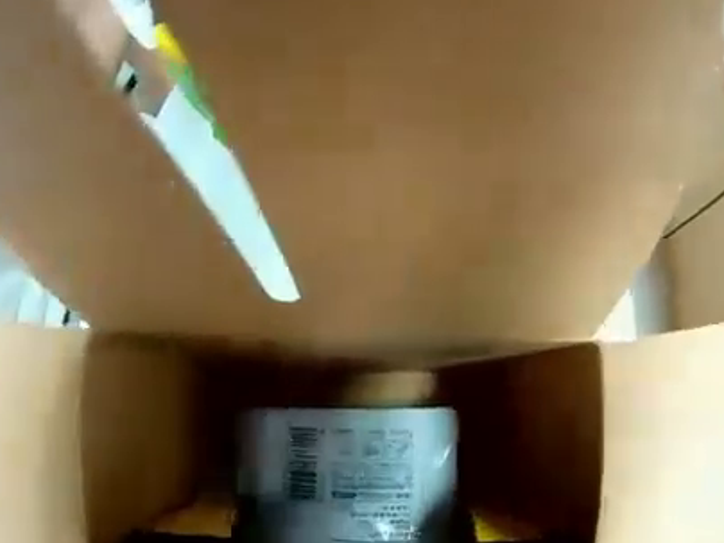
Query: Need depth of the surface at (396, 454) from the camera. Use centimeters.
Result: 8.7 centimeters
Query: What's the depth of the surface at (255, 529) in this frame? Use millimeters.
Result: 81 millimeters
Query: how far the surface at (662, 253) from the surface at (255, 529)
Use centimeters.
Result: 19.5 centimeters
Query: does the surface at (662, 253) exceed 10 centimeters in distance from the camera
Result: Yes
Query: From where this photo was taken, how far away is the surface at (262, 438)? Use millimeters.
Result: 92 millimeters
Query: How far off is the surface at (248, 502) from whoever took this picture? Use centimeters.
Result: 8.6 centimeters
